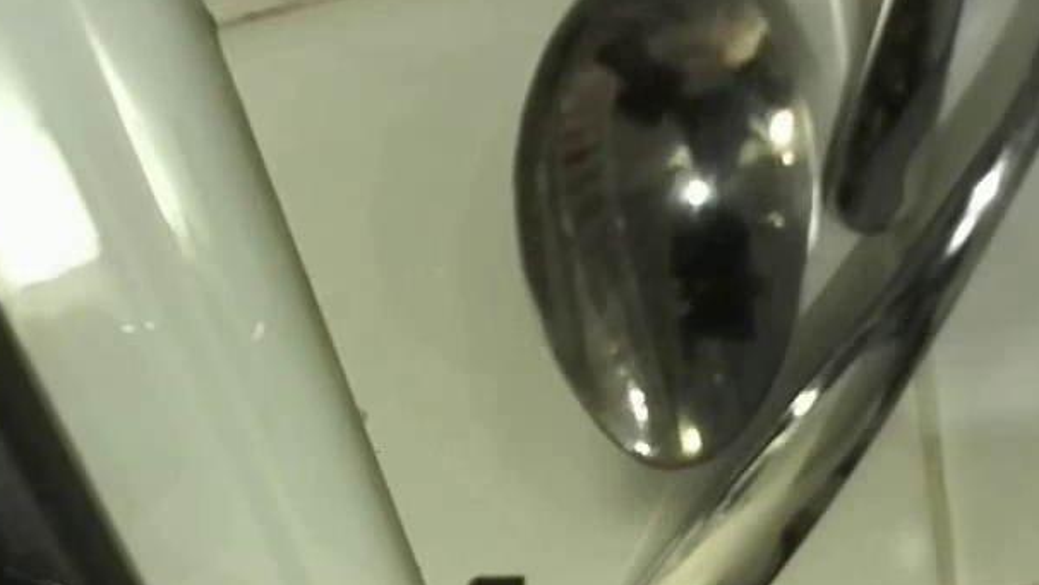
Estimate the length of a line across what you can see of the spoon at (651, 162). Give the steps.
Physical size ≈ 3.4 cm
Edge pixels: (515, 173), (809, 150)
Apparent size = √((809 − 515)² + (173 − 150)²) = 295 px
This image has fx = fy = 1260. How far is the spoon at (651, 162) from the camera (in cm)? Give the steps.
Depth = focal length × physical size ÷ apparent size = 1260 × 3.4 ÷ 295 = 14.5 cm
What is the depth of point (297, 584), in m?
0.200
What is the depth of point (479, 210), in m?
0.166
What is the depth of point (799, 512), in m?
0.191
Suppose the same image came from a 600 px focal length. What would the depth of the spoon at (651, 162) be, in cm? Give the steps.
Depth = focal length × physical size ÷ apparent size = 600 × 3.4 ÷ 295 = 6.9 cm
